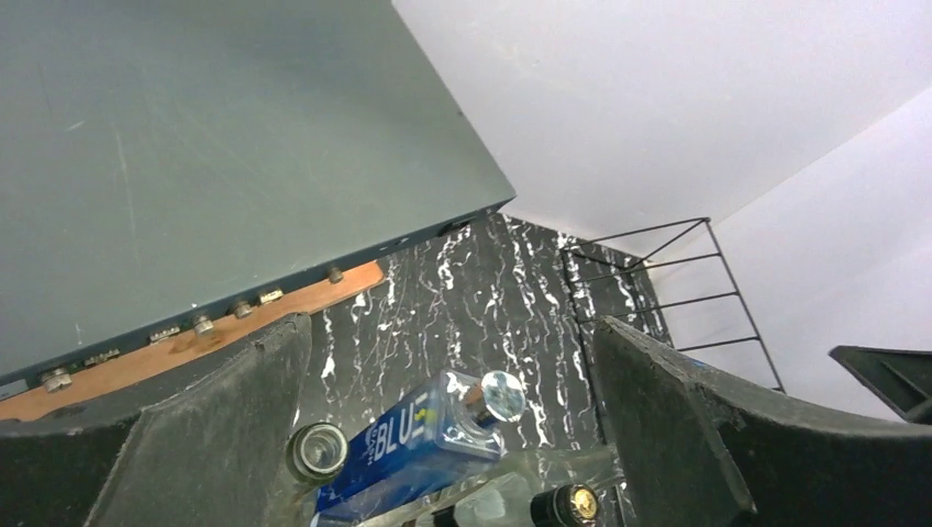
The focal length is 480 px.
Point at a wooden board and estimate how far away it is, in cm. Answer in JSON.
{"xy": [141, 365], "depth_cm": 47.6}
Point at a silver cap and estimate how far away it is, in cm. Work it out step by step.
Location: (494, 400)
Edge pixels: (465, 404), (523, 392)
Apparent size = √((523 - 465)² + (404 - 392)²) = 59 px
Physical size ≈ 4.0 cm
Depth = focal length · physical size / apparent size = 480 · 4.0 / 59 = 32.5 cm
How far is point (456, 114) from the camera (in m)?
0.459
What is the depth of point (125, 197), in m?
0.254
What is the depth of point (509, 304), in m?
0.805
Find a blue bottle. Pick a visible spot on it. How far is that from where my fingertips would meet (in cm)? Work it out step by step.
Where the fingertips would meet: at (449, 324), depth ≈ 14.9 cm
Blue bottle: at (429, 445), depth ≈ 31.8 cm
Forward = object depth - fingertip depth = 31.8 - 14.9 = 16.9 cm
Right of the fingertips ≈ -1.6 cm
Down from the fingertips ≈ 10.1 cm
Straight-line distance = √(forward² + right² + down²) = √(16.9² + (-1.6)² + 10.1²) = 19.8 cm
